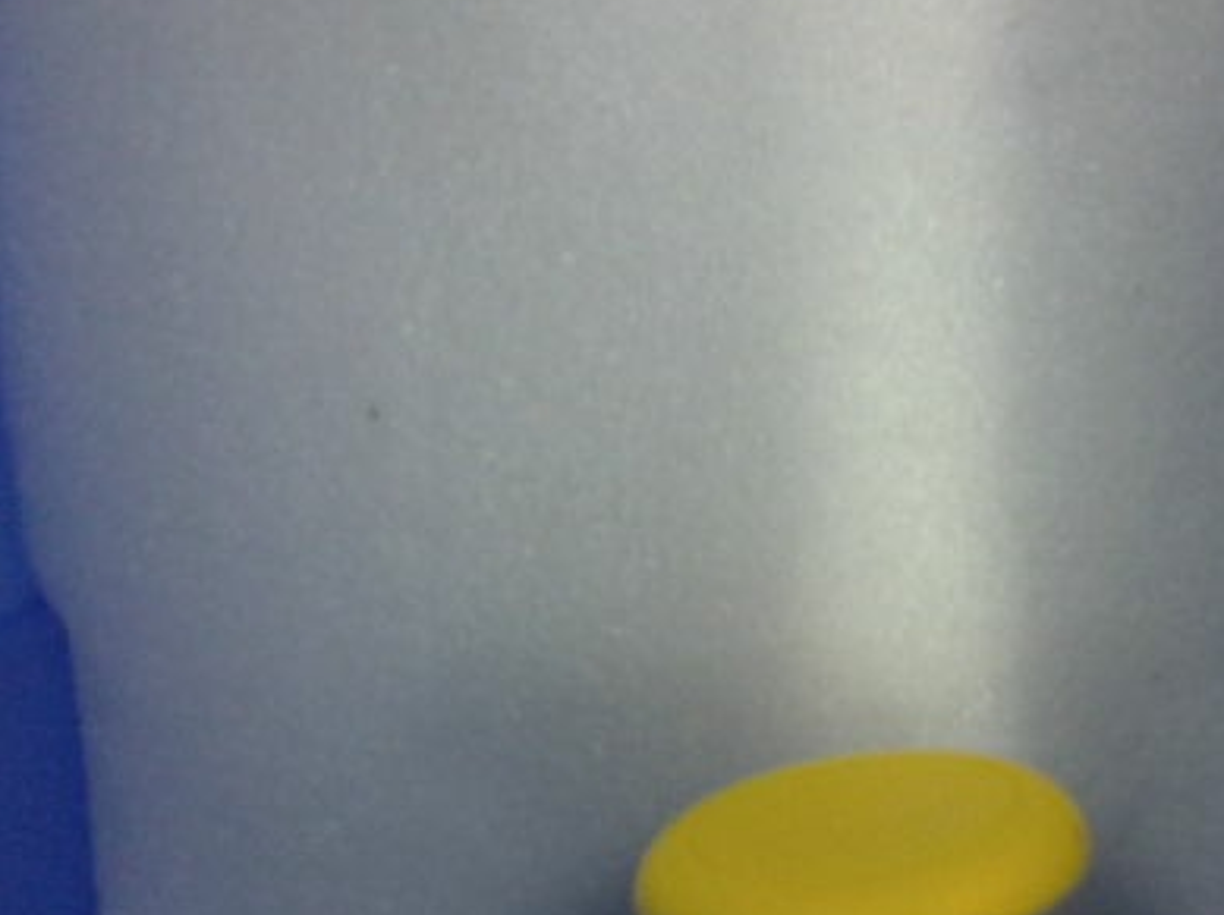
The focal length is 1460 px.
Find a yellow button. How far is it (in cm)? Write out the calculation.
Location: (860, 878)
Endpoints: (640, 877), (1080, 877)
Size in the image = 1080 - 640 = 440 px
Actual size ≈ 4.0 cm
Distance = focal length * actual size / size in the image = 1460 * 4.0 / 440 = 13.3 cm
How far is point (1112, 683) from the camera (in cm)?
15.0
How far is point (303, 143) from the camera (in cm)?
13.6
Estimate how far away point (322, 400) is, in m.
0.141
